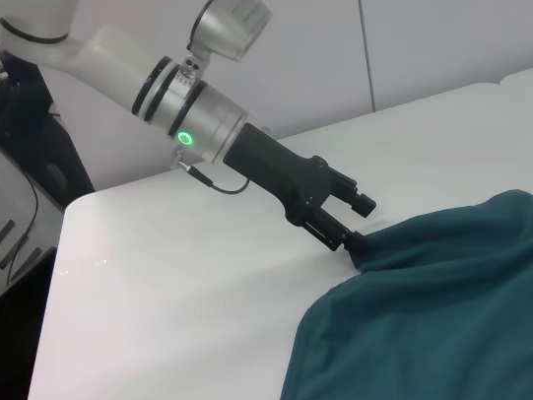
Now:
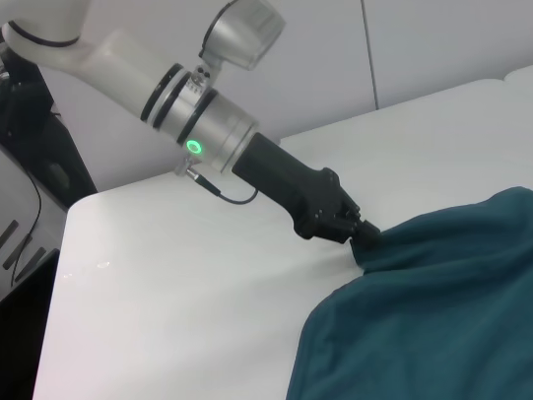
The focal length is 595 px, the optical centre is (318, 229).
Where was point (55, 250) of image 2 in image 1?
[52, 248]
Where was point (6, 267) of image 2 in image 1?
[2, 267]
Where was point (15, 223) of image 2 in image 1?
[11, 223]
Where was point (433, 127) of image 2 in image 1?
[429, 129]
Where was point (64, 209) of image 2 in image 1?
[61, 209]
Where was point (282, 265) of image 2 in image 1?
[278, 264]
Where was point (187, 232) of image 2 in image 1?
[184, 230]
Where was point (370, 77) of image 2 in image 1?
[368, 79]
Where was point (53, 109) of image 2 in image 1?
[52, 110]
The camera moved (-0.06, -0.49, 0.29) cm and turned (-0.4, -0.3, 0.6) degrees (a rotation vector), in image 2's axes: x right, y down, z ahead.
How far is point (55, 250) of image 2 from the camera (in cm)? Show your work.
Same point in image 1: (52, 248)
Lens distortion: small
Without the rotation = (52, 248) rotated by (0.4, 0.3, -0.6) degrees = (56, 247)
Disparity in y = 247 - 250 = -3 px, too small to triangulate
Depth ~ 68.9 cm
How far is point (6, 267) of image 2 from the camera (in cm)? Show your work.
Same point in image 1: (2, 267)
Lens distortion: small
Without the rotation = (2, 267) rotated by (0.4, 0.3, -0.6) degrees = (7, 266)
Disparity in x = 7 - 6 = 1 px, too small to triangulate
Depth ~ 180.7 cm
